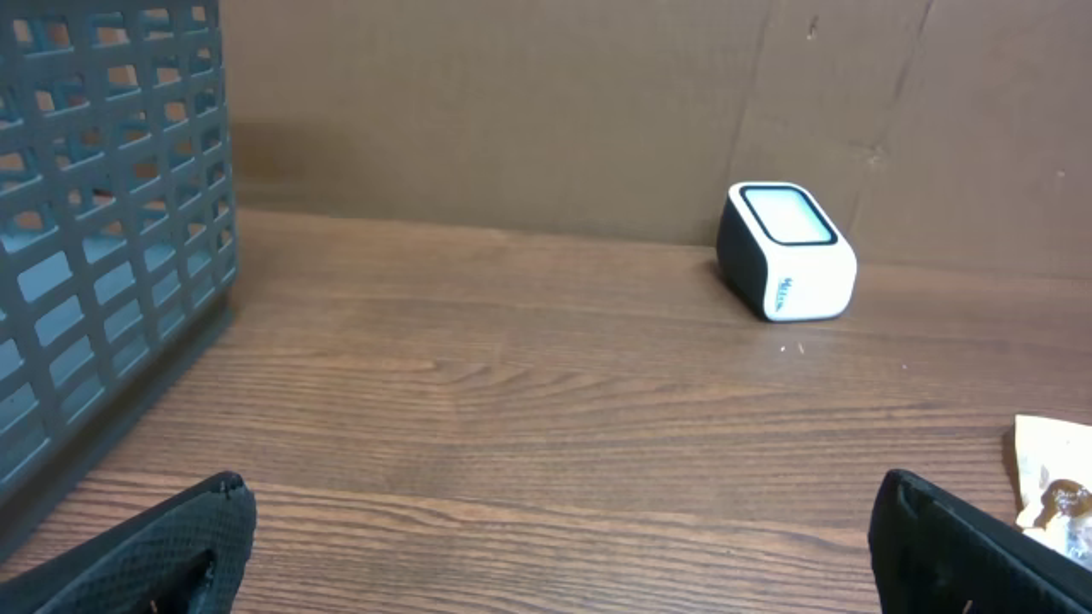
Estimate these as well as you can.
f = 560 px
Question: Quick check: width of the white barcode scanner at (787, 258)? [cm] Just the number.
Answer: 12.2

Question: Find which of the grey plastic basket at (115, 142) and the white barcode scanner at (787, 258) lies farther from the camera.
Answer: white barcode scanner

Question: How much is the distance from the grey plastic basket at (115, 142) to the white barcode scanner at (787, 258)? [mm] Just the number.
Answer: 460

